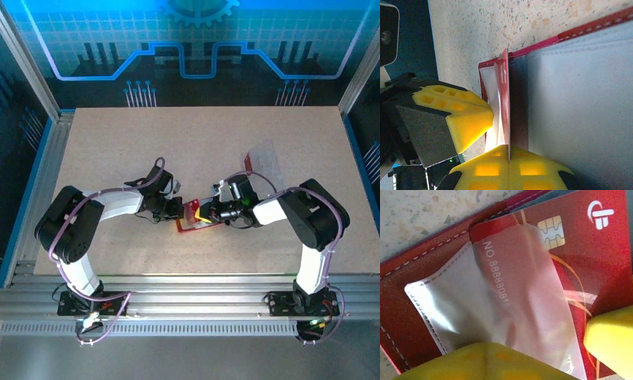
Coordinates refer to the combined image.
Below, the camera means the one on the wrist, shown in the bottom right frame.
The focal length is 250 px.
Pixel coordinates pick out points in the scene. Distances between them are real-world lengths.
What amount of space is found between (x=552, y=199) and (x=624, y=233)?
0.098 ft

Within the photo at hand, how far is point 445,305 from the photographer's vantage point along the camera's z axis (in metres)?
0.080

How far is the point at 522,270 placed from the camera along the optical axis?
3.46 inches

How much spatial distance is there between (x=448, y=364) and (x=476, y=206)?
5.1cm

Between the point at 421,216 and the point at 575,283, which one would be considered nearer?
the point at 421,216

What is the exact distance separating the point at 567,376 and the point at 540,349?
0.036 m

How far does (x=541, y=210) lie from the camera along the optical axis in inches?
3.18

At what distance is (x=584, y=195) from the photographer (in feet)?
0.267

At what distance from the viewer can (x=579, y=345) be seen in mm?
111

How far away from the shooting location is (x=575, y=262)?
9.2 cm

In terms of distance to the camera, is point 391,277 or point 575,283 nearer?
point 391,277

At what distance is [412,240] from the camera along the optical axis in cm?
7.3

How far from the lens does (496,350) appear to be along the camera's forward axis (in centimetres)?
8.4

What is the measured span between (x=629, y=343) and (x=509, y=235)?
6.0cm

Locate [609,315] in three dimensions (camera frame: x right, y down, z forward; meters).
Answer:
(0.041, 0.012, 0.104)

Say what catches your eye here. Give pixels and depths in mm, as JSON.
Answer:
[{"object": "red card", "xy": [596, 246], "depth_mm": 90}, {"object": "red wallet", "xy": [386, 304], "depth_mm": 73}]

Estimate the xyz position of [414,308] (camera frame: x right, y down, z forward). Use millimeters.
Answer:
(-29, 8, 77)
